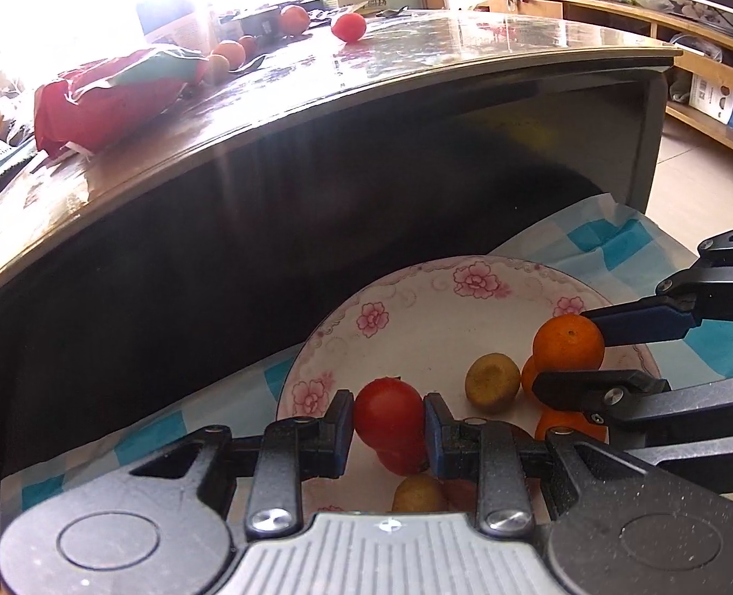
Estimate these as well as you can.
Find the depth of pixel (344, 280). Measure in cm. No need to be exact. 21 centimeters
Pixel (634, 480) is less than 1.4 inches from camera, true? no
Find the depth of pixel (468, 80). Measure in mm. 156 millimeters
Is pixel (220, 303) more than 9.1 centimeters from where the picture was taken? yes
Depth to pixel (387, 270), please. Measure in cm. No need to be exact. 22 centimeters
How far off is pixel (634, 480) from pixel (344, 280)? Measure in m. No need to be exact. 0.17 meters
